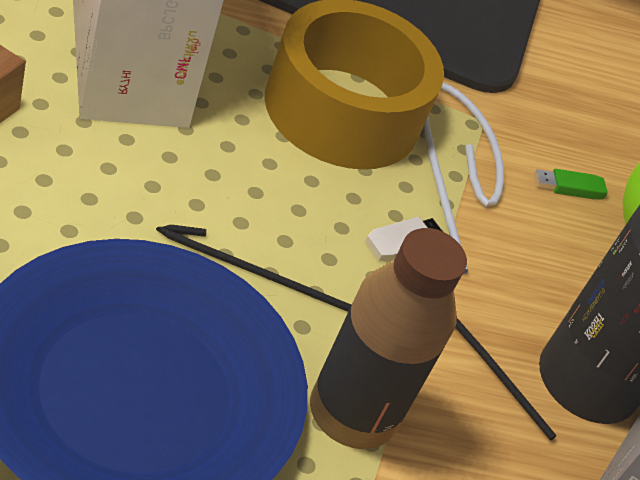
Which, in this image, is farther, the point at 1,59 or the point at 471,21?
the point at 471,21

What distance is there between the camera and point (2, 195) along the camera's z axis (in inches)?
26.69

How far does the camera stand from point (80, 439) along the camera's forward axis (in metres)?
0.589

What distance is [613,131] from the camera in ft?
2.824

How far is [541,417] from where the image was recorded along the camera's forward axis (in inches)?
26.44

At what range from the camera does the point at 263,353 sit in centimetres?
63.7

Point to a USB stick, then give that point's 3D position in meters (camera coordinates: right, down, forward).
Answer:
[572, 183], at (0.159, -0.036, 0.801)

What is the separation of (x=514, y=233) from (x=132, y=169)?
23.2 cm

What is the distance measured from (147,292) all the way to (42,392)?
0.079 m

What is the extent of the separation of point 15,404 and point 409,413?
0.200m

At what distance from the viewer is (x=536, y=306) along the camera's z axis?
2.403ft

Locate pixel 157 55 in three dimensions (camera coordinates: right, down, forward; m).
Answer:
(-0.090, -0.102, 0.703)

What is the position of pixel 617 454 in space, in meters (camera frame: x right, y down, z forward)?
(0.154, 0.111, 0.659)

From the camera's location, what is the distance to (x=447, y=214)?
0.755m

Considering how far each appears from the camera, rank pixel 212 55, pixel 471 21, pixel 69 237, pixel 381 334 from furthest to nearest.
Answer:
pixel 471 21, pixel 212 55, pixel 69 237, pixel 381 334

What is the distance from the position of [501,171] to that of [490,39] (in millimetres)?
126

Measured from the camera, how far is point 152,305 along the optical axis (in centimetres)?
64.8

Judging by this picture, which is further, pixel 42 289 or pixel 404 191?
pixel 404 191
